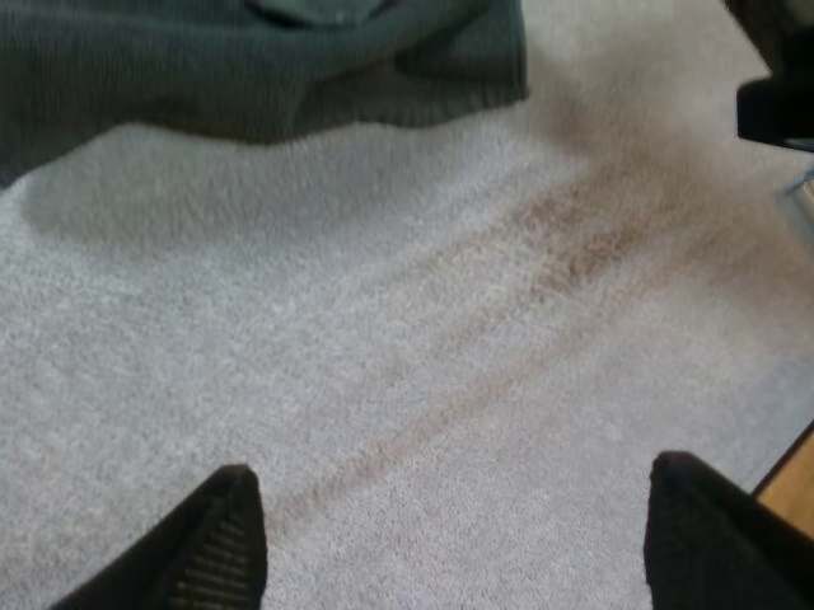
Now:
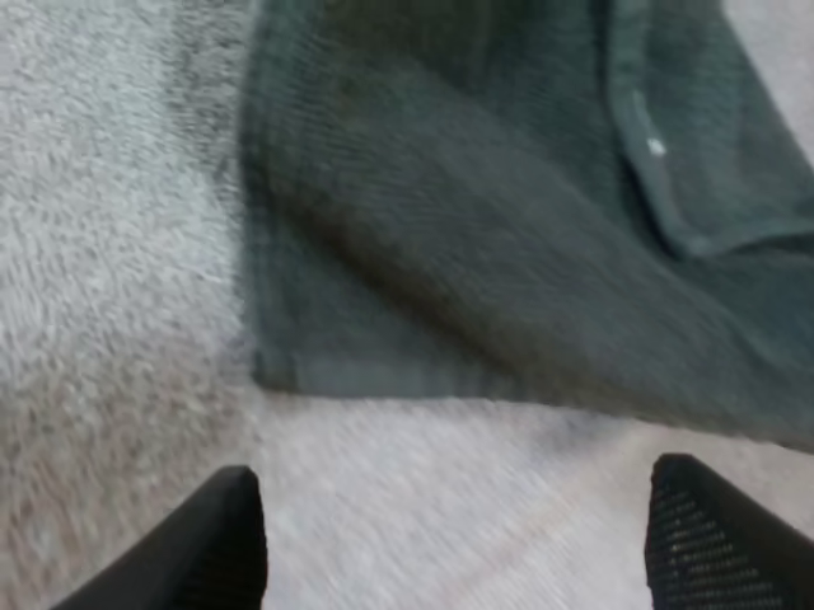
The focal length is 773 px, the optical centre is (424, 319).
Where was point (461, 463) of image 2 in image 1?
[323, 411]
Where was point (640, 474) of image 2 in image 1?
[483, 423]
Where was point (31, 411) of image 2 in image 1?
[25, 373]
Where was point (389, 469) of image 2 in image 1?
[266, 413]
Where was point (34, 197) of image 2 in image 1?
[25, 263]
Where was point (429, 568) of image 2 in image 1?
[304, 479]
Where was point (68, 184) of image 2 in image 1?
[44, 255]
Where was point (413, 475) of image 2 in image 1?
[286, 418]
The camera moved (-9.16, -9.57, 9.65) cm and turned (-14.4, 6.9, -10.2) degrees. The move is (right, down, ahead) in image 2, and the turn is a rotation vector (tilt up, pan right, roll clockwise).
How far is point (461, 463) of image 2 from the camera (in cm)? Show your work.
Same point in image 1: (323, 411)
Lens distortion: small
With the camera's turn undone = (323, 411) rotated by (14.4, -6.9, 10.2) degrees = (228, 188)
Parallax in y = 188 - 463 = -275 px
Pixels from centre = 188 - 319 = -131 px
Depth = (focal length * move down - pixels from centre * move ahead) / parallax = (773 * (-9.57) - (-131) * 9.65) / (-275) = (-7397.61 - (-1264.15)) / (-275) = -6133.46 / (-275) = 22.3 cm
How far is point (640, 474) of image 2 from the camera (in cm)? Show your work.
Same point in image 1: (483, 423)
Lens distortion: small
With the camera's turn undone = (483, 423) rotated by (14.4, -6.9, 10.2) degrees = (388, 229)
Parallax in x = 388 - 640 = -252 px
Pixels from centre = 388 - 424 = -36 px
Depth = (focal length * move right - pixels from centre * move ahead) / parallax = (773 * (-9.16) - (-36) * 9.65) / (-252) = (-7080.68 - (-347.4)) / (-252) = -6733.28 / (-252) = 26.7 cm
